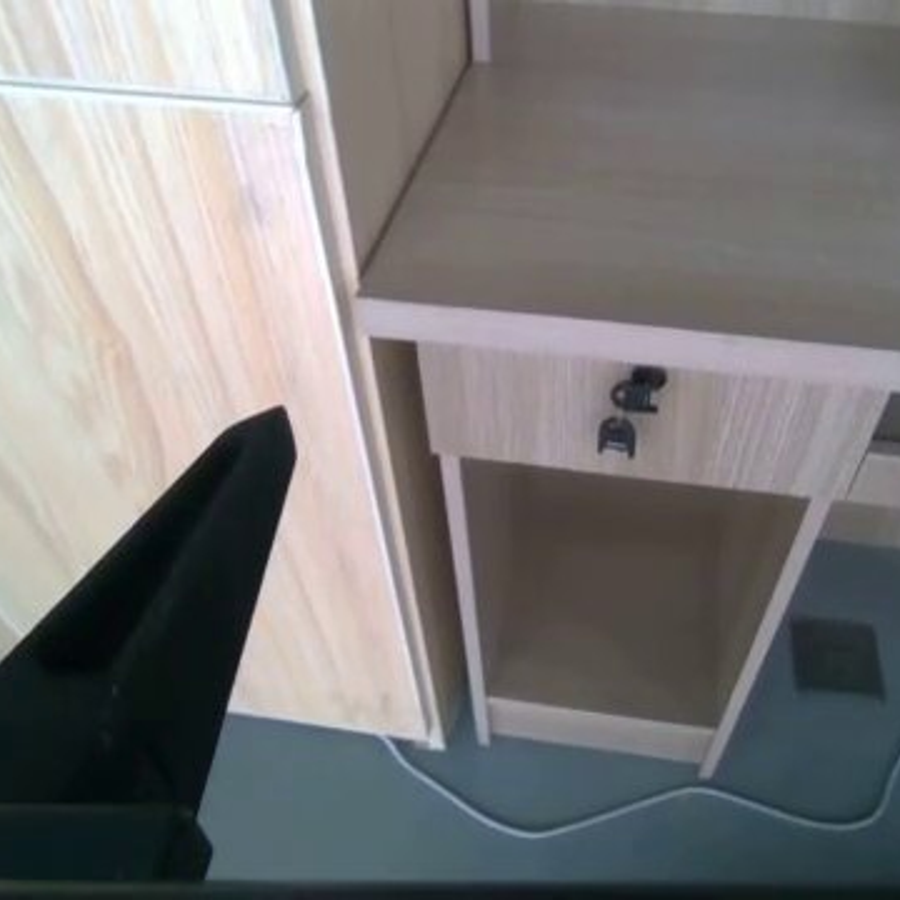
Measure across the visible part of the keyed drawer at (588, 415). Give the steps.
True size ≈ 27.6 cm
Edge pixels: (425, 398), (865, 446)
Apparent size = √((865 − 425)² + (446 − 398)²) = 443 px
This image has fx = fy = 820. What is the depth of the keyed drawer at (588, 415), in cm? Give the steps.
Distance from the camera = focal length × true size / apparent size = 820 × 27.6 / 443 = 51.1 cm
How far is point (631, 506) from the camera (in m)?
1.030
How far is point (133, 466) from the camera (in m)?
0.591
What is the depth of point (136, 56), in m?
0.368
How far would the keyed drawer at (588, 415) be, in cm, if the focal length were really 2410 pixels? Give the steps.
Distance from the camera = focal length × true size / apparent size = 2410 × 27.6 / 443 = 150.1 cm
